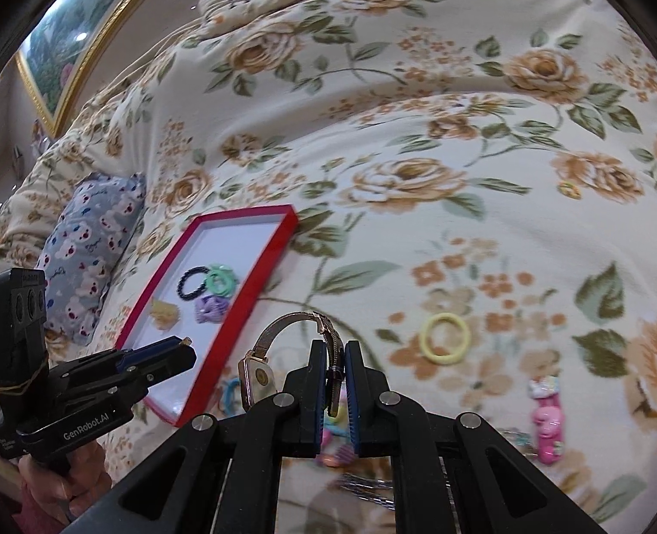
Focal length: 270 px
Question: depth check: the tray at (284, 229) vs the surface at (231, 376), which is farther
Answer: the tray at (284, 229)

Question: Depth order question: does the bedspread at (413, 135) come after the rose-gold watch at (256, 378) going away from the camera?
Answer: yes

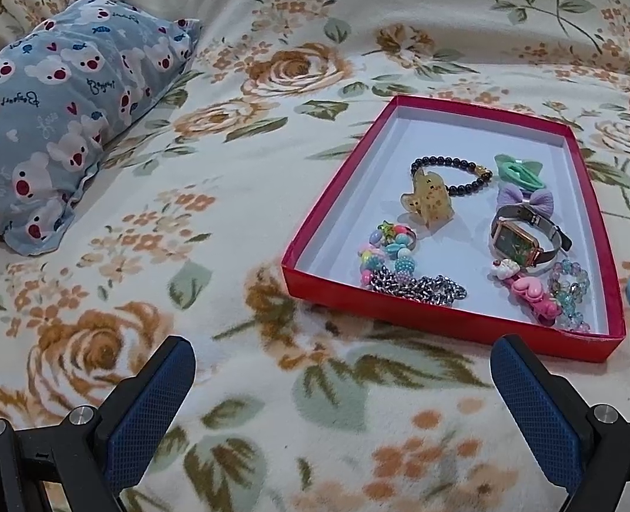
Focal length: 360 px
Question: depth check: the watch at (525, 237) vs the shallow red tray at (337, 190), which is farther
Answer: the shallow red tray

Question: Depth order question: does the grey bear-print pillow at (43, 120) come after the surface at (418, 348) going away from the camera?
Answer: yes

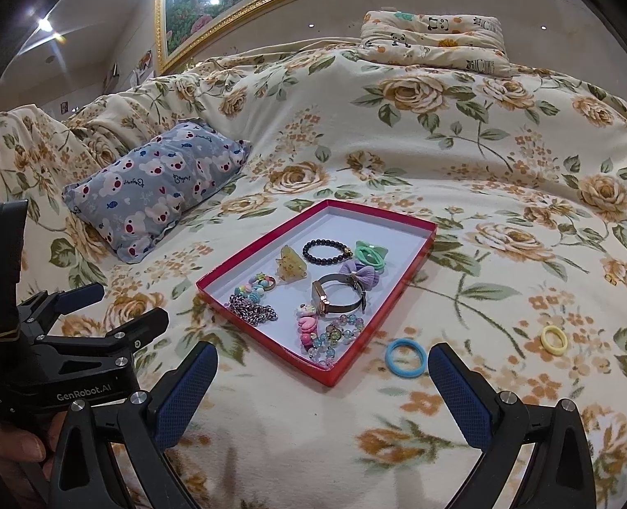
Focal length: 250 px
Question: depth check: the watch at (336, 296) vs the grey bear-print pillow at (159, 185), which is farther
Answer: the grey bear-print pillow

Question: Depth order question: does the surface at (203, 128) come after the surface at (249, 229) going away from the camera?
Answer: yes

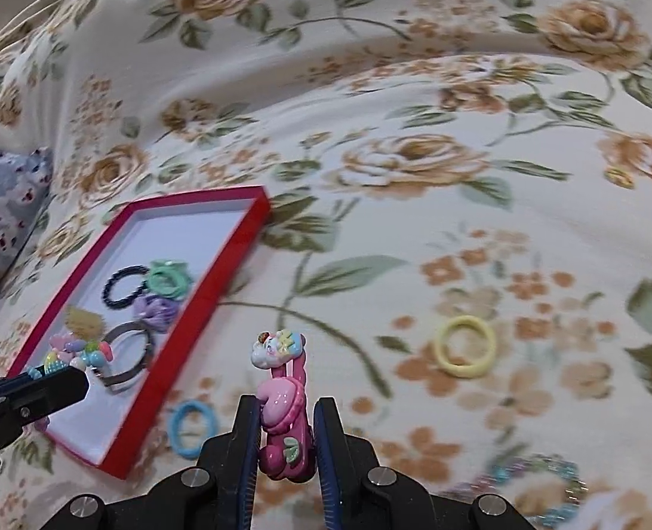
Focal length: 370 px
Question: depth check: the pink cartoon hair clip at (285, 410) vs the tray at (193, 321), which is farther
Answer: the tray

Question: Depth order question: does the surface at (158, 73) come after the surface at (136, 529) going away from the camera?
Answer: yes

